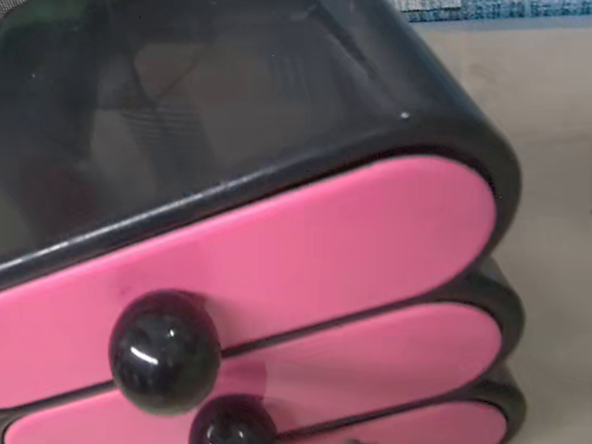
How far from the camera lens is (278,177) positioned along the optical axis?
135mm

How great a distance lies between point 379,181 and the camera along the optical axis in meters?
0.140

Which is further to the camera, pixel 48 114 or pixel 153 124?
pixel 48 114

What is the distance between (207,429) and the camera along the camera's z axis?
17.4cm

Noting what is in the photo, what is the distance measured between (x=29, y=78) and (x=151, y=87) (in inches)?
2.87

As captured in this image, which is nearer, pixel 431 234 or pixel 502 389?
pixel 431 234

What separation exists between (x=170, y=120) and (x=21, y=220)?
0.053 metres

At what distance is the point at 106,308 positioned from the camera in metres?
0.147

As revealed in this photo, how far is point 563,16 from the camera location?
47.0 cm

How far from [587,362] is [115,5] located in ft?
0.840

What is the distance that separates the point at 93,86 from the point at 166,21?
1.55 inches

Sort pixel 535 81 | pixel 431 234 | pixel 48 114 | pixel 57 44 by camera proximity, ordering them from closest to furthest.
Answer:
pixel 431 234, pixel 48 114, pixel 57 44, pixel 535 81

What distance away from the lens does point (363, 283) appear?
0.531 ft

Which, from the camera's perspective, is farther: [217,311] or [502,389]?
[502,389]

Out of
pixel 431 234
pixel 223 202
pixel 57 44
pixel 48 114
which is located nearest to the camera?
pixel 223 202

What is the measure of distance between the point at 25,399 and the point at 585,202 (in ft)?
0.981

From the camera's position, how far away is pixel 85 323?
0.489 ft

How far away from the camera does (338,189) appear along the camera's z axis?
0.138m

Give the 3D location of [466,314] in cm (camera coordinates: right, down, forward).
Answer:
(4.7, 2.4, 18.6)

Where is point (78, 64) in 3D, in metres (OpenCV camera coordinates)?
(-0.086, -0.059, 0.201)

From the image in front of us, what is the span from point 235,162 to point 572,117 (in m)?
0.300

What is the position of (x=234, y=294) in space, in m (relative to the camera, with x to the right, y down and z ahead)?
(-0.018, 0.018, 0.154)

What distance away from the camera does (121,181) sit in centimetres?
14.6
